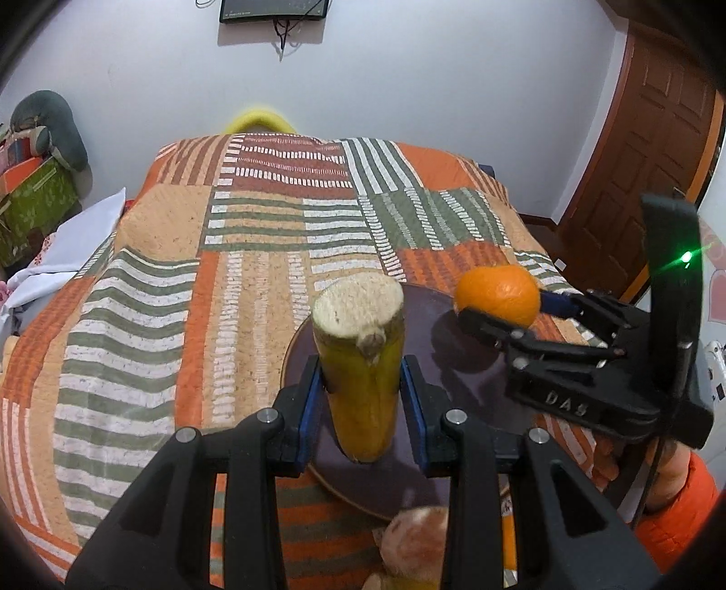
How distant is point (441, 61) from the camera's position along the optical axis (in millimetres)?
888

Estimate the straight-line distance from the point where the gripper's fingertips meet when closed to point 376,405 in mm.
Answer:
26

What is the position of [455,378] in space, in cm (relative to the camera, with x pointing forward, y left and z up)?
(20.6, -7.2, -6.8)

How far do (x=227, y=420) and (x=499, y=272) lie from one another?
203 mm

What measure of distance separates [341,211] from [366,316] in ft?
0.95

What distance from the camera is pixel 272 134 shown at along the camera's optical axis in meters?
0.42

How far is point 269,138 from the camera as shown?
41.1cm

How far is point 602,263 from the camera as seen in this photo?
4.668 ft

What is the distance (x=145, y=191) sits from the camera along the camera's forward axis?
273mm

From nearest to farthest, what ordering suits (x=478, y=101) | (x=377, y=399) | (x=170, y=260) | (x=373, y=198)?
(x=377, y=399) < (x=170, y=260) < (x=373, y=198) < (x=478, y=101)

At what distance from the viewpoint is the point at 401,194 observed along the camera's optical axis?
0.39 meters

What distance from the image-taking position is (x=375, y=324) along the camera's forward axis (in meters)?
0.09

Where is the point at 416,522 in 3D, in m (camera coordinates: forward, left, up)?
(0.100, -0.025, -0.111)

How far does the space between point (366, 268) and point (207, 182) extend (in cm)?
24.2

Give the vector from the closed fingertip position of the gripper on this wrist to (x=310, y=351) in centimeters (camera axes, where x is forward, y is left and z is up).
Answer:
(5.7, 3.7, -0.6)

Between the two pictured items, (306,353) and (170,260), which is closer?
(306,353)

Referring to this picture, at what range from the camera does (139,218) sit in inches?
9.45

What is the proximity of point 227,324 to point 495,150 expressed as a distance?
1.63 metres

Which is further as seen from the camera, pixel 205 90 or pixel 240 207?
pixel 205 90

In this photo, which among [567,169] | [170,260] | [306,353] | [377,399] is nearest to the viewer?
[377,399]

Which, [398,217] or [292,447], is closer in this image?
[292,447]

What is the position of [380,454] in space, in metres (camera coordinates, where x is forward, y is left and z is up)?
(0.141, -0.009, -0.093)

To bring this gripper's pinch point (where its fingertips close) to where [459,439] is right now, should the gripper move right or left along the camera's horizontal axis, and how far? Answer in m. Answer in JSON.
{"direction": "right", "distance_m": 0.027}

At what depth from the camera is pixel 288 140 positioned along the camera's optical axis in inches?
16.57

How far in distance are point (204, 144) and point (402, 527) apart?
1.666ft

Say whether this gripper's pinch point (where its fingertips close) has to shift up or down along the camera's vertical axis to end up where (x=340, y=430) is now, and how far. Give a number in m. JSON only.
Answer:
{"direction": "down", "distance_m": 0.034}

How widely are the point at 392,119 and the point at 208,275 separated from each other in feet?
3.85
